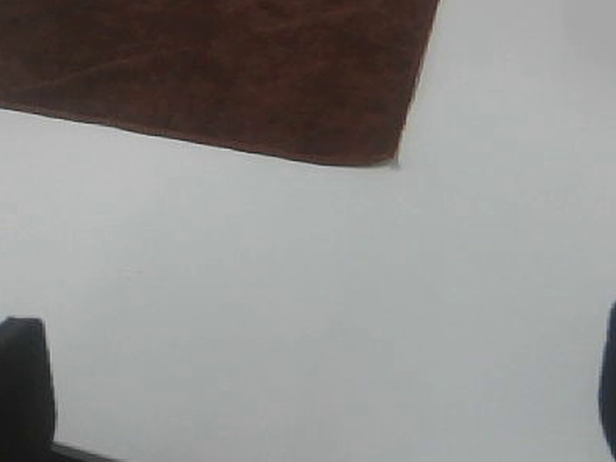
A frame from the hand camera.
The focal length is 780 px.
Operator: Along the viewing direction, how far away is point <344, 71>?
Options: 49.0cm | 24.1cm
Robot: 49.0cm
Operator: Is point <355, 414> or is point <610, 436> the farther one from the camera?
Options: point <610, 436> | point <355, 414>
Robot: point <355, 414>
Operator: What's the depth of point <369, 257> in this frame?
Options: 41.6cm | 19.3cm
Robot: 41.6cm
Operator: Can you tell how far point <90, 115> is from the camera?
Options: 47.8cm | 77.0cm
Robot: 47.8cm
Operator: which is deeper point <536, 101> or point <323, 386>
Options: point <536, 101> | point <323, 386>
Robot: point <536, 101>
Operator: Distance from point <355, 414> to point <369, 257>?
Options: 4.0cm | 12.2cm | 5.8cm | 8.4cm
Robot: 8.4cm
